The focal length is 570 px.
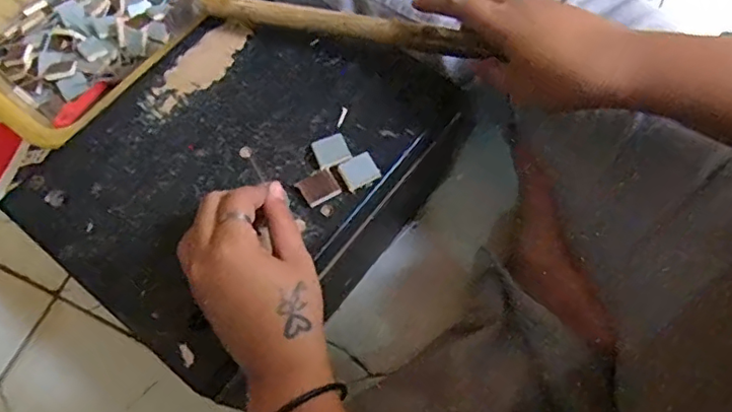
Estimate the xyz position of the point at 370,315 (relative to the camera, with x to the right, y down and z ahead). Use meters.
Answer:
(0.004, 0.096, 0.507)

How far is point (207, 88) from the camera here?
17.16 inches

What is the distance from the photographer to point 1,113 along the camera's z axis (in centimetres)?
45.3

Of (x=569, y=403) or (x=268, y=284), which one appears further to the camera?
(x=569, y=403)

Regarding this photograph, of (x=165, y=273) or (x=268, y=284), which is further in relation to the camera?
(x=165, y=273)

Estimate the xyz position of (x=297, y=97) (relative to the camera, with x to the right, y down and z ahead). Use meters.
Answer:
(-0.051, -0.081, 0.429)

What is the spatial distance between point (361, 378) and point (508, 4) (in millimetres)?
304

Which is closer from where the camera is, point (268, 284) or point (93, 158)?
point (268, 284)

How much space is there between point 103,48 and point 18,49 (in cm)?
9.7

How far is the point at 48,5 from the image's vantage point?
0.589 m

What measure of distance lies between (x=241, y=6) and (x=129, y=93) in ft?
0.352

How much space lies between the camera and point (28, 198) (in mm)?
403

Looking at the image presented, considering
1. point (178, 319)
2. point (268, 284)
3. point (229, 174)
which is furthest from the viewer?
point (229, 174)

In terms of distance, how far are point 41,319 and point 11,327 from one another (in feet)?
0.086

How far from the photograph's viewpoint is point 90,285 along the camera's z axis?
14.84 inches

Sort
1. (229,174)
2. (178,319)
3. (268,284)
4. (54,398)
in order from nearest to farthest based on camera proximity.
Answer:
(268,284) → (178,319) → (229,174) → (54,398)

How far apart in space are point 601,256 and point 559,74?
0.144 meters

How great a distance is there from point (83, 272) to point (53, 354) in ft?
0.537

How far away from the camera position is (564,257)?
435 mm

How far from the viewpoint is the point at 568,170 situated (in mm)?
441

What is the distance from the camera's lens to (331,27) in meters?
0.418

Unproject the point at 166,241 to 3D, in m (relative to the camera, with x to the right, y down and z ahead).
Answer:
(-0.133, 0.023, 0.386)

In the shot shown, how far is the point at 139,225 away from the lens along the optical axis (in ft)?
1.286
